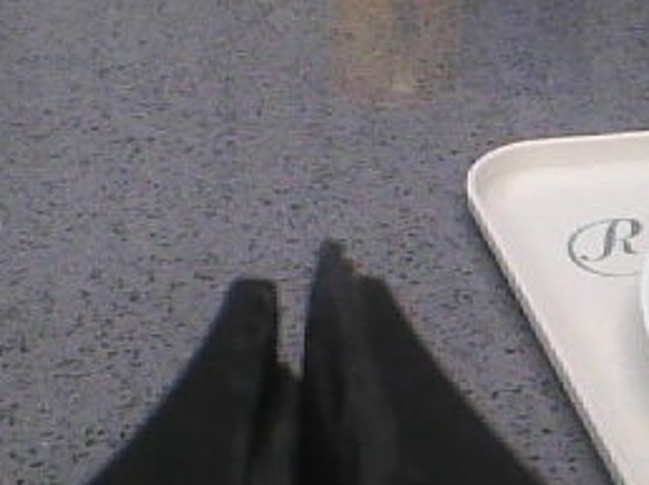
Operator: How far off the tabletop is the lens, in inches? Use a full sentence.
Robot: The camera is 9.1 inches above the tabletop.
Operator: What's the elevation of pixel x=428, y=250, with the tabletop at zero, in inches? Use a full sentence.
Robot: Measured up from the tabletop, pixel x=428, y=250 is at 0.0 inches.
